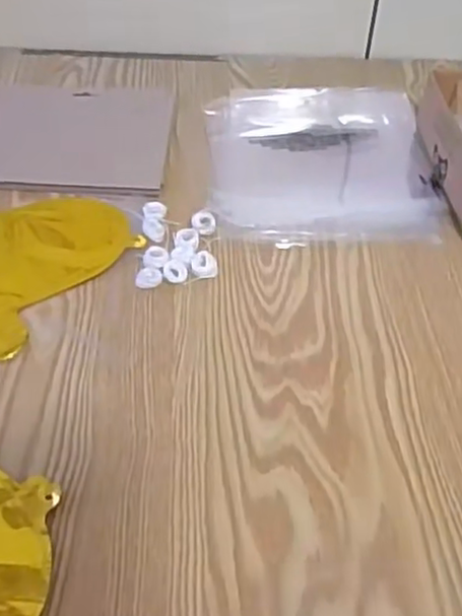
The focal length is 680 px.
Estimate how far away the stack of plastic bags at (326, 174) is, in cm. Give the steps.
Endpoints: (209, 203), (442, 203)
True span ≈ 23.5 cm
Apparent span = 442 − 209 = 233 px
Distance = focal length × true span / apparent span = 680 × 23.5 / 233 = 68.6 cm
